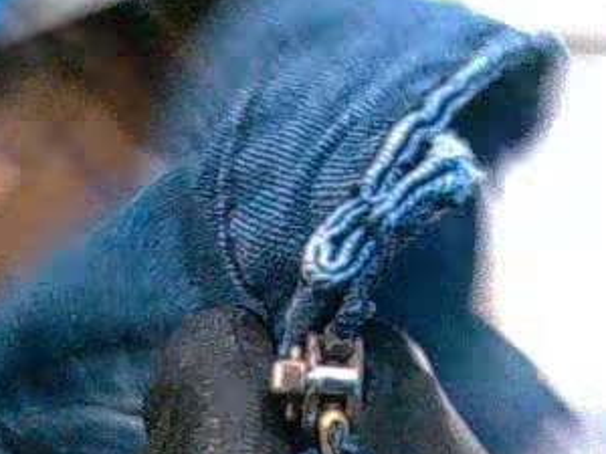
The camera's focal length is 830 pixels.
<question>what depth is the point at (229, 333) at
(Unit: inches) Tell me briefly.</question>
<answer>The point at (229, 333) lies at roughly 3.1 inches from the camera.</answer>
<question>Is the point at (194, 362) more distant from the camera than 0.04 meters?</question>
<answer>yes</answer>
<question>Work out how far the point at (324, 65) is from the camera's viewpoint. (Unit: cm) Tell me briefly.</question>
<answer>The point at (324, 65) appears at a camera distance of 9.7 centimeters.</answer>
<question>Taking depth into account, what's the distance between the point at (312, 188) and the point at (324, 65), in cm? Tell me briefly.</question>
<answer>The point at (324, 65) lies at a distance from the point at (312, 188) of about 1.7 centimeters.</answer>
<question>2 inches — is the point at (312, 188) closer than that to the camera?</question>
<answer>no</answer>
